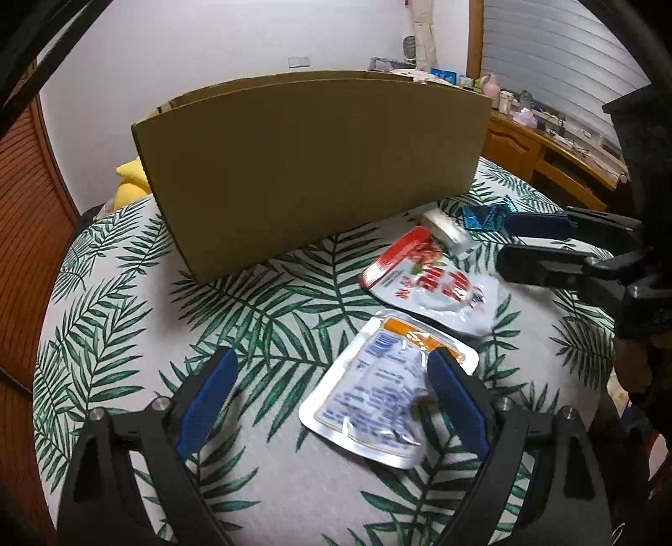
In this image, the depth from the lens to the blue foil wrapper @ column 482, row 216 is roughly 22 cm.
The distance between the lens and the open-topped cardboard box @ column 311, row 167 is 15 cm.
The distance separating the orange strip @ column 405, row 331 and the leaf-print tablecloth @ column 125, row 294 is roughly 22 cm.
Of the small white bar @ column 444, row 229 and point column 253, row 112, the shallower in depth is point column 253, row 112.
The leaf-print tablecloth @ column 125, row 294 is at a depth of 17 cm.
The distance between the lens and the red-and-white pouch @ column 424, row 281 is 17 cm.
